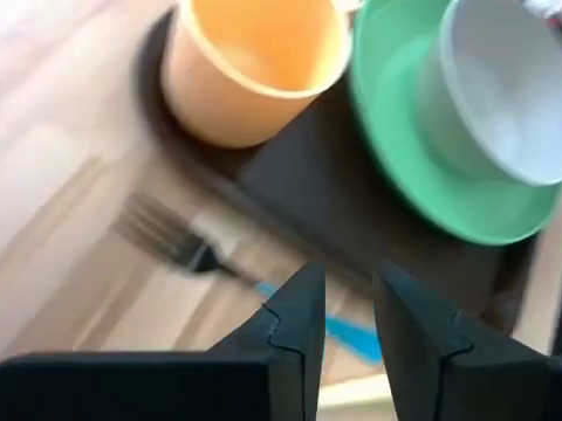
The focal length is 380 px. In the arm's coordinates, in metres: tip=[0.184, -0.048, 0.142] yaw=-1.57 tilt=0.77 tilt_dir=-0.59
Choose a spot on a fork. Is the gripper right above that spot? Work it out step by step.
Fork: pixel (176, 239)
Spot straight below the gripper: (222, 299)
Gap right in the picture ≈ -0.031 m
Gap up in the picture ≈ 0.036 m
Picture right, in the arm's axes = (cos(yaw), sin(yaw)) = (cos(-1.57), sin(-1.57)) = (0.001, -1.000)
Picture up, in the arm's axes = (-sin(yaw), cos(yaw)) = (1.000, 0.001)
Move = gap right * picture right + gap up * picture up = -0.031 * (0.001, -1.000) + 0.036 * (1.000, 0.001) = (0.036, 0.031) m
New position = tip + move = (0.184, -0.048) + (0.036, 0.031) = (0.220, -0.017) m
Length of the move = sqrt(0.036^2 + 0.031^2) = 0.048 m
Lined up (within 0.02 m)? 0.048 >= 0.02, so no
